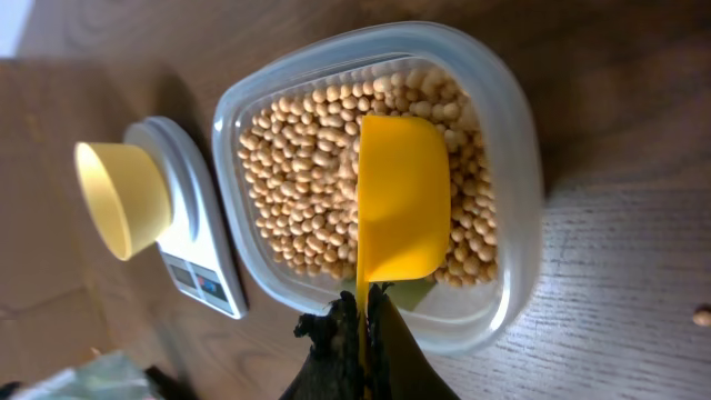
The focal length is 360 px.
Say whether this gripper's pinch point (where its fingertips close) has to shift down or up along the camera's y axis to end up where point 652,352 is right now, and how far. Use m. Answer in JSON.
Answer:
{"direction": "down", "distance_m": 0.031}

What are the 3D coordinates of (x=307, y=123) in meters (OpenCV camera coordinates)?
(-0.022, -0.036, 0.174)

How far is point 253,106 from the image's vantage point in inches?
7.09

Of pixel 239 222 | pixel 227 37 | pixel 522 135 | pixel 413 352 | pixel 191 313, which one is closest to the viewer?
pixel 413 352

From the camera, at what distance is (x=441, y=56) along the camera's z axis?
107 millimetres

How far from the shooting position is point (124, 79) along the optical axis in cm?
44.3

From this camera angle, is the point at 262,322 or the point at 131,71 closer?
the point at 262,322

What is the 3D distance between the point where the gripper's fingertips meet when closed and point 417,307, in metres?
0.062

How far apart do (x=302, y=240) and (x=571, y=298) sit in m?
0.134

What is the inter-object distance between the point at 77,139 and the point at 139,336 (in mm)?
426

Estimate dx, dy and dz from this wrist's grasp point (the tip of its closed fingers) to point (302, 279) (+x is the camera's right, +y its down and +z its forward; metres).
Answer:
(-0.026, 0.009, 0.099)

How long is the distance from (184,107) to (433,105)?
1.001 ft

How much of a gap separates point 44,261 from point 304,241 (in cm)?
106.2

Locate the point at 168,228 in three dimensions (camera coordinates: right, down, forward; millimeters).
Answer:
(-186, 30, 362)

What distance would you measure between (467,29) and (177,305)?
0.554m

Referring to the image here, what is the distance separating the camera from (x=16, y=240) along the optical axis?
878mm

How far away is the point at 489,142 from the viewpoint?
0.339ft

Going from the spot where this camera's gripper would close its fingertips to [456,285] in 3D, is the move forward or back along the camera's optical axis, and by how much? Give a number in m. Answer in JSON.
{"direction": "forward", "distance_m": 0.055}

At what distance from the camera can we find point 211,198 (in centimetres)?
35.1

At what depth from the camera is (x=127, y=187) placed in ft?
1.028

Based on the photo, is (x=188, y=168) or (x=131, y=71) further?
(x=131, y=71)

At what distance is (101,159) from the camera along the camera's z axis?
0.310 metres

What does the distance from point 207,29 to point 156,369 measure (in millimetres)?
747

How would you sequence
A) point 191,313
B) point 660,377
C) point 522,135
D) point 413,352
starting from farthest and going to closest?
point 191,313 → point 660,377 → point 522,135 → point 413,352

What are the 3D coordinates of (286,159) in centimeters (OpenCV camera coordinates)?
(-3.4, -2.0, 18.7)

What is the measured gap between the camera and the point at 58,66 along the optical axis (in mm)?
621

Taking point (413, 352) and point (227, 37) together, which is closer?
point (413, 352)
